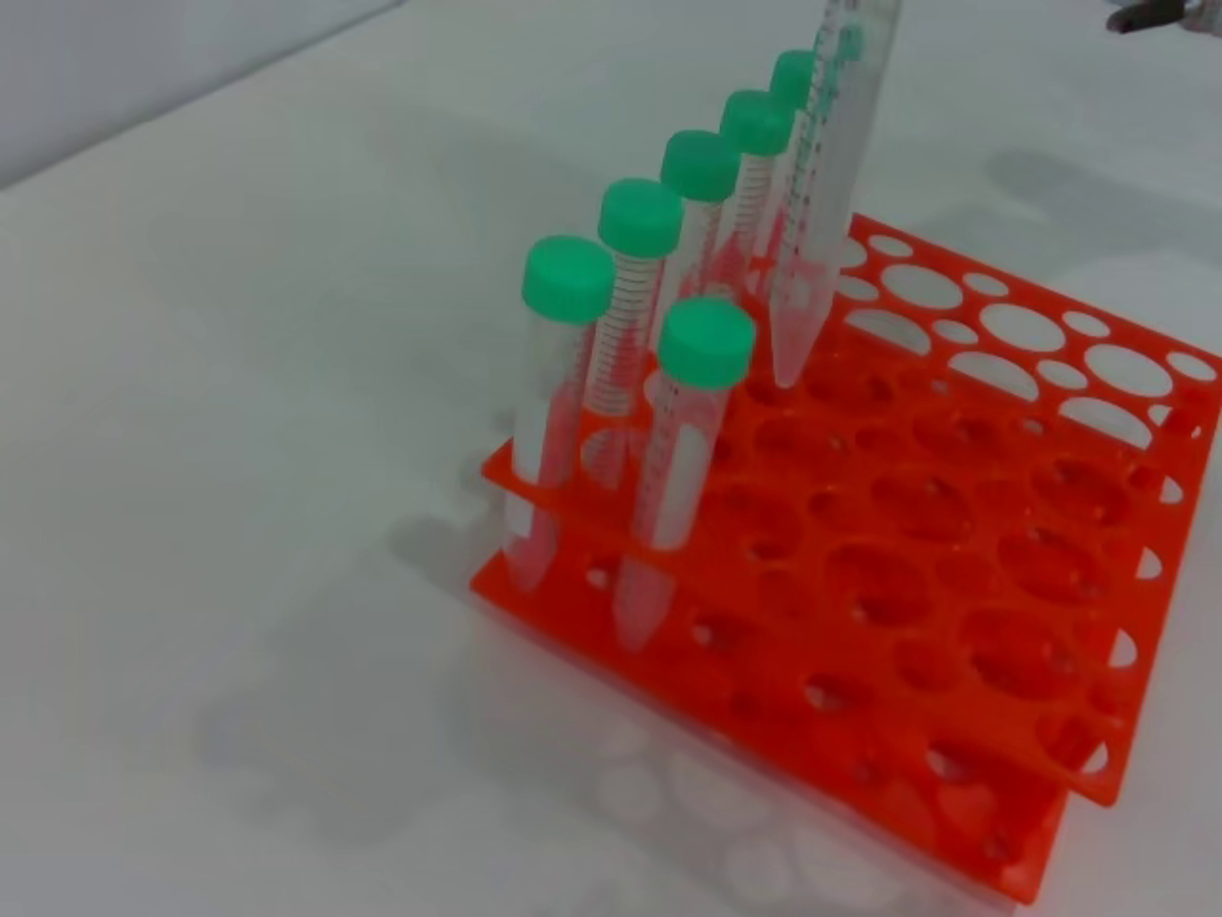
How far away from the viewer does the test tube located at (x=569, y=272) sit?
26.0 cm
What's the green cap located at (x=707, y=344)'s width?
2.0 cm
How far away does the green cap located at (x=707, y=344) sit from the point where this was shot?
25.0 cm
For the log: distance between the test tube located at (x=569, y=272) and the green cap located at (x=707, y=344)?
3.6 cm
